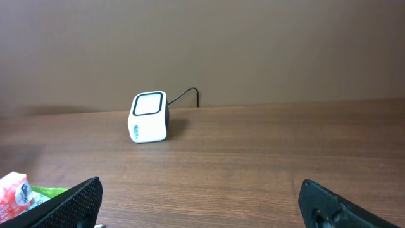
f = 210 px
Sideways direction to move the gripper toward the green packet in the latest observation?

Left

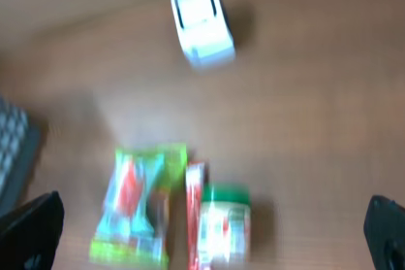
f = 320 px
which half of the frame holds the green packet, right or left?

Left

